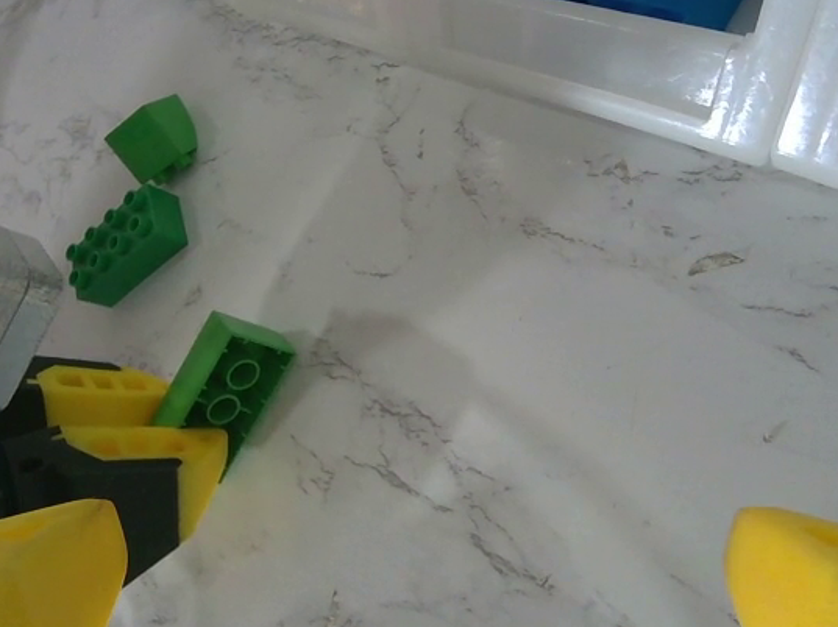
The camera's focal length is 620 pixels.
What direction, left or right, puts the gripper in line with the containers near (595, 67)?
right
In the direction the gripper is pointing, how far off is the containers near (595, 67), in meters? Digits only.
0.108
